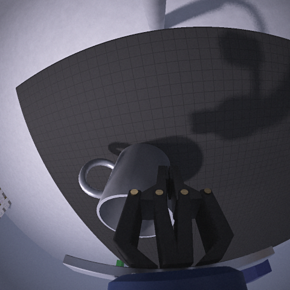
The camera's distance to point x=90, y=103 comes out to 18.8 centimetres.
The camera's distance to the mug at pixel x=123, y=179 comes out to 14.3 centimetres.
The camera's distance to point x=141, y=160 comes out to 17.1 centimetres.
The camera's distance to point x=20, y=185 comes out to 155.0 centimetres.
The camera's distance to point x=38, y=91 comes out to 18.3 centimetres.
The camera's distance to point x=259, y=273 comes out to 91.8 centimetres.
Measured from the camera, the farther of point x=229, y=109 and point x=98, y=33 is point x=98, y=33.
